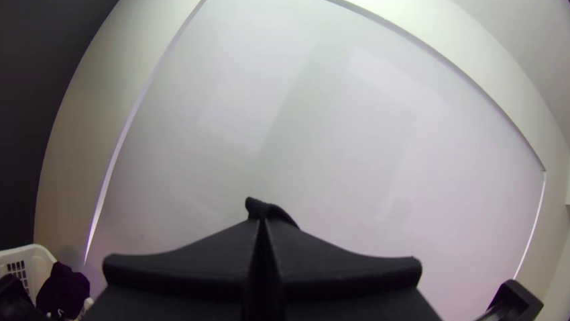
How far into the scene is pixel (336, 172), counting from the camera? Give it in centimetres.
approx. 66.5 cm
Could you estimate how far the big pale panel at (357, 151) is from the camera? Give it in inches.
approx. 26.3 in
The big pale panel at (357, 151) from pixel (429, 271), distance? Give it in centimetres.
approx. 50.9 cm
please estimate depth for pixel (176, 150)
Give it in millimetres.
approx. 682 mm
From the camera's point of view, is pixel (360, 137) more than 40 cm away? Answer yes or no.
yes
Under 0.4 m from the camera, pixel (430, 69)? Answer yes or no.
no
